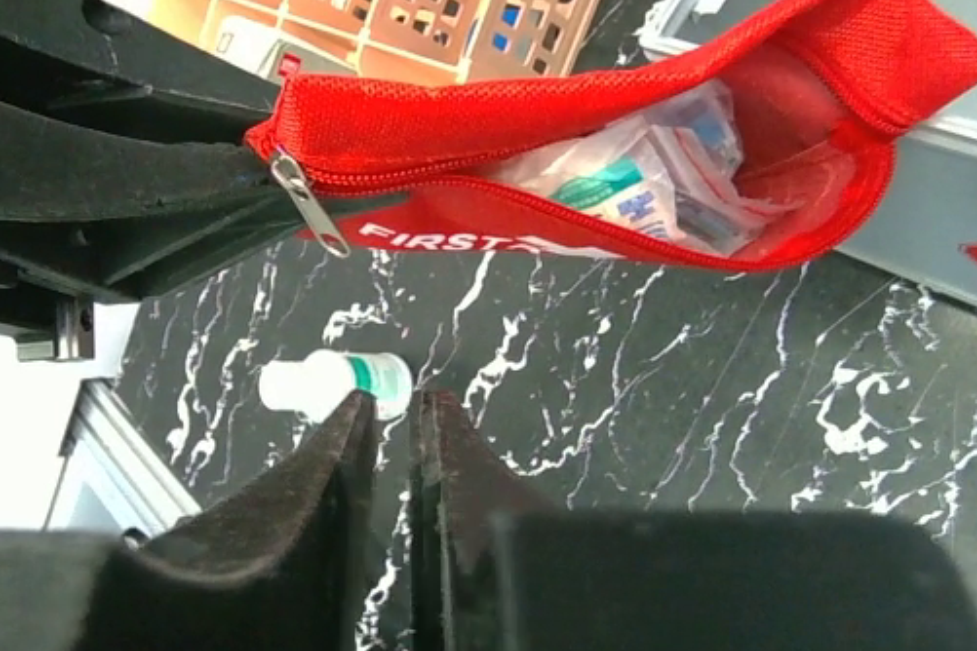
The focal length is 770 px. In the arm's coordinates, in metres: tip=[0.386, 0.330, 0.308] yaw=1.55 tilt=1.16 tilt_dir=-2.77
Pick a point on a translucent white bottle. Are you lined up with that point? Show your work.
Translucent white bottle: pixel (309, 386)
Spot straight below the gripper: (794, 407)
Offset right in the picture ~ -0.247 m
Offset up in the picture ~ 0.014 m
Picture right, in the arm's axes = (cos(yaw), sin(yaw)) = (cos(1.55), sin(1.55)) = (0.021, 1.000)
Picture up, in the arm's axes = (-sin(yaw), cos(yaw)) = (-1.000, 0.021)
Move = offset right * picture right + offset up * picture up = -0.247 * (0.021, 1.000) + 0.014 * (-1.000, 0.021) = (-0.019, -0.247) m
Target = tip + move = (0.386, 0.330) + (-0.019, -0.247) = (0.367, 0.083) m
Distance to move = sqrt((-0.019)**2 + (-0.247)**2) = 0.248 m
Lined up (within 0.02 m)? 0.248 >= 0.02, so no
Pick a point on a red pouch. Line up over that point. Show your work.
Red pouch: pixel (843, 65)
Spot straight below the gripper: (794, 407)
Offset right in the picture ~ 0.065 m
Offset up in the picture ~ 0.084 m
Picture right, in the arm's axes = (cos(yaw), sin(yaw)) = (cos(1.55), sin(1.55)) = (0.021, 1.000)
Picture up, in the arm's axes = (-sin(yaw), cos(yaw)) = (-1.000, 0.021)
Move = offset right * picture right + offset up * picture up = 0.065 * (0.021, 1.000) + 0.084 * (-1.000, 0.021) = (-0.083, 0.067) m
Target = tip + move = (0.386, 0.330) + (-0.083, 0.067) = (0.303, 0.397) m
Distance to move = sqrt((-0.083)**2 + 0.067**2) = 0.107 m
Lined up before moving (within 0.02 m)? 0.107 >= 0.02, so no
